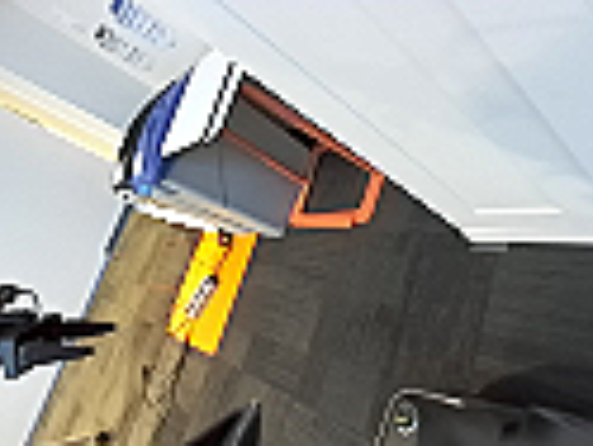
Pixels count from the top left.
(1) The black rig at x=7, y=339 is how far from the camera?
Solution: Estimated at 0.52 metres.
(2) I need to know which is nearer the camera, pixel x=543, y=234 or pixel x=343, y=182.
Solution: Closer: pixel x=543, y=234
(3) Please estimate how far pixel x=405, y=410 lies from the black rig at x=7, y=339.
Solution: approx 0.67 metres
